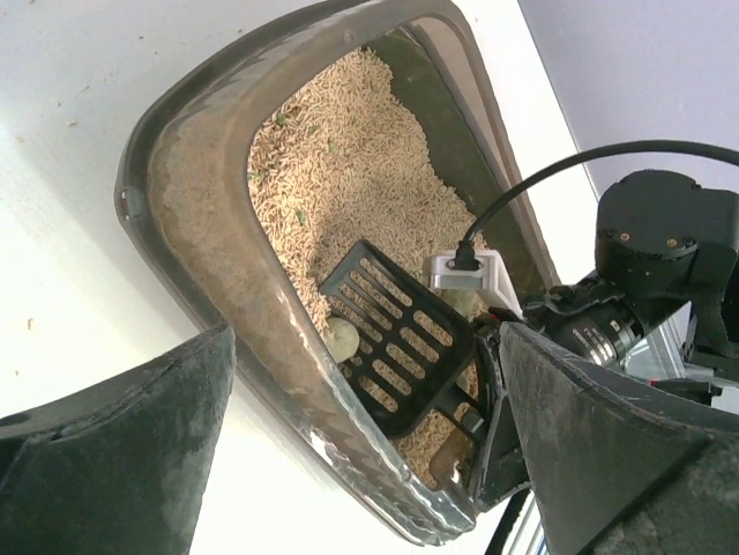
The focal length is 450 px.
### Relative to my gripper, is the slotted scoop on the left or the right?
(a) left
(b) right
b

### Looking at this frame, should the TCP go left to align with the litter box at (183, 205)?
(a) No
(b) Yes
b

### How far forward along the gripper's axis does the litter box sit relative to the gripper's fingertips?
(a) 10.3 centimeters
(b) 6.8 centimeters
b

